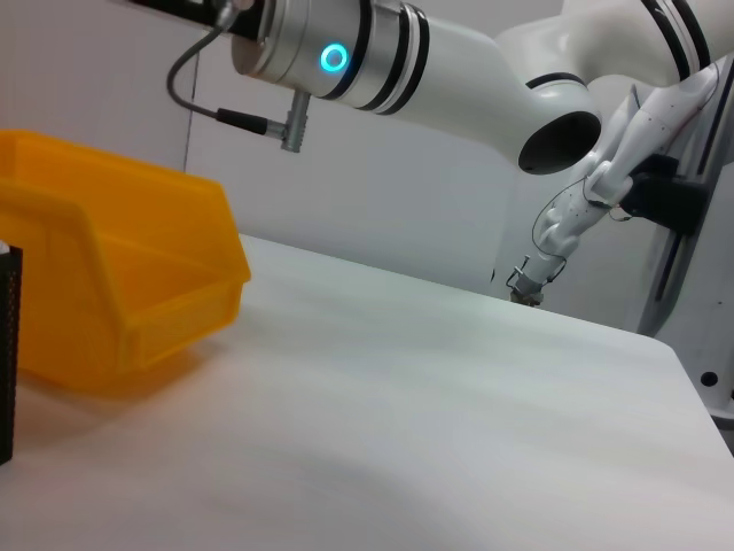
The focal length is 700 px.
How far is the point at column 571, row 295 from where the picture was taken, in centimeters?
230.8cm
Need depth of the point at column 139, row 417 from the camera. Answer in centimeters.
40.7cm
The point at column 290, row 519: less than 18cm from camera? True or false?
false
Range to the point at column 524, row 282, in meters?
2.001m
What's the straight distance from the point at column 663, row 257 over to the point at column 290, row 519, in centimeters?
183.7cm
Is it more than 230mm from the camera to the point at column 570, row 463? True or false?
true
